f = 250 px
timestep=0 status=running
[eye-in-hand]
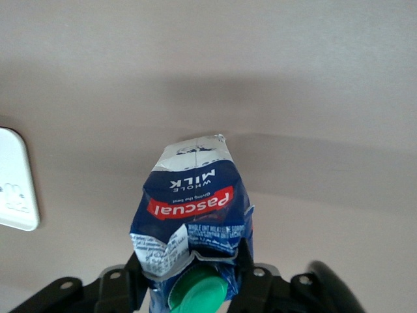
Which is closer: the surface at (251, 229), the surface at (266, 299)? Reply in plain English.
Of the surface at (251, 229) and the surface at (266, 299), the lower depth value goes to the surface at (266, 299).
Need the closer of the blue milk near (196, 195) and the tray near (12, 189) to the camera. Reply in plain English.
Between the blue milk near (196, 195) and the tray near (12, 189), the lens is nearest to the blue milk.
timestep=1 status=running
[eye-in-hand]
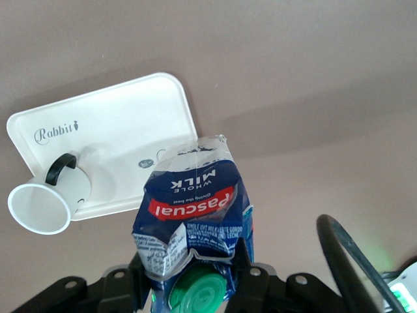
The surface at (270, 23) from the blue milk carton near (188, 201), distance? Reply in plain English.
From the surface at (270, 23) to the blue milk carton near (188, 201) it is 31.0 cm.
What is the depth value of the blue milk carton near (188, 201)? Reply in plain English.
The estimated depth of the blue milk carton near (188, 201) from the camera is 14.1 cm.
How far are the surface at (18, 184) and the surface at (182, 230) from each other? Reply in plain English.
Measured point to point, the surface at (18, 184) and the surface at (182, 230) are 48.6 cm apart.
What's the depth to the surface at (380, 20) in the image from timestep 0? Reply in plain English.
From the lens, the surface at (380, 20) in the image from timestep 0 is about 26.3 cm away.
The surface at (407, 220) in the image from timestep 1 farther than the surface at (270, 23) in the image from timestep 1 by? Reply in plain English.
The difference in camera distance, the surface at (407, 220) in the image from timestep 1 minus the surface at (270, 23) in the image from timestep 1, is 13.1 cm.
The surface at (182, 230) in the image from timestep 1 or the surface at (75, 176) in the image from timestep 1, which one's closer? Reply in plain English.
Comparing the surface at (75, 176) in the image from timestep 1 and the surface at (182, 230) in the image from timestep 1, the smaller distance from the camera belongs to the surface at (182, 230) in the image from timestep 1.
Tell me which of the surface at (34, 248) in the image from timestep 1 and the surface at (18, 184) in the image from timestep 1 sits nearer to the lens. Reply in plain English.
Of the surface at (34, 248) in the image from timestep 1 and the surface at (18, 184) in the image from timestep 1, the shallower in depth is the surface at (18, 184) in the image from timestep 1.
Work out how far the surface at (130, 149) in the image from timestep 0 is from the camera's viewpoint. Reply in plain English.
The camera sees the surface at (130, 149) in the image from timestep 0 at a depth of 40.0 cm.
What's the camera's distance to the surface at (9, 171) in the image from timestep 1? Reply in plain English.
Relative to the camera, the surface at (9, 171) in the image from timestep 1 sits at a depth of 45.8 cm.
